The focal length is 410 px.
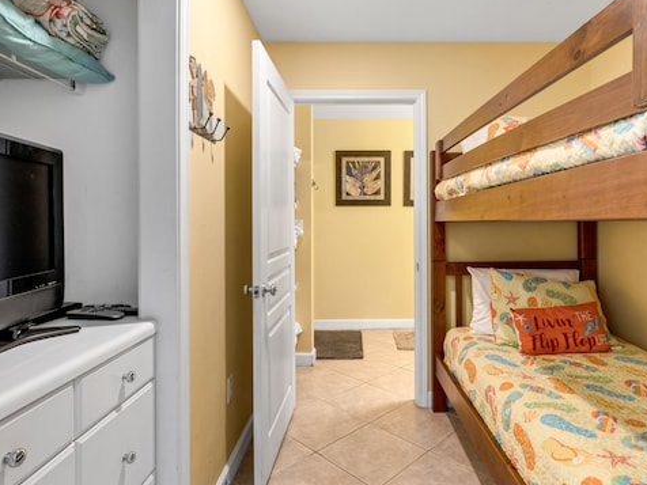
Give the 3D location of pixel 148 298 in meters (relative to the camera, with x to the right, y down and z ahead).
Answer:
(-0.57, 0.18, 1.40)

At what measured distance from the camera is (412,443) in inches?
88.2

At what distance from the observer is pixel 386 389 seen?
2.97 m

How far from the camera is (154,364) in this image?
4.59ft

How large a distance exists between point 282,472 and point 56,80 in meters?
1.88

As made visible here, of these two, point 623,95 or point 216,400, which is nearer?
point 623,95

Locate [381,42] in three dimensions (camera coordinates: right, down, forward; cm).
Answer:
(38, -130, 263)

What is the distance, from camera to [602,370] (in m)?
1.77

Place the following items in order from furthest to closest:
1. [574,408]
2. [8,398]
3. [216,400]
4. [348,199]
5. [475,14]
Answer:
[348,199]
[475,14]
[216,400]
[574,408]
[8,398]

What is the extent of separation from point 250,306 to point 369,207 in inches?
95.3

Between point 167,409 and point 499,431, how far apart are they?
1144 mm

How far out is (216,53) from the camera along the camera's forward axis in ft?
5.90

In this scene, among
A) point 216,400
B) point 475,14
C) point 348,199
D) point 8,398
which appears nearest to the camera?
point 8,398

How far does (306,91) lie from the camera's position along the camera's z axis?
8.71 feet

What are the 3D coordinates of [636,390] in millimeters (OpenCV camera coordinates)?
(1206, 569, 1537)

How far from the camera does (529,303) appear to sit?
7.26ft

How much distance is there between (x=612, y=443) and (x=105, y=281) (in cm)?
169

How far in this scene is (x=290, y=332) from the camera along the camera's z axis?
2.48 m

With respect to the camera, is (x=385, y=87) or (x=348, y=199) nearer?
(x=385, y=87)

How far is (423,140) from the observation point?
104 inches

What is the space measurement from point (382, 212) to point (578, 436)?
3543 millimetres

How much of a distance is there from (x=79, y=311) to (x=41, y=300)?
126 mm

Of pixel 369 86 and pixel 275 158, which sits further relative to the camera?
pixel 369 86
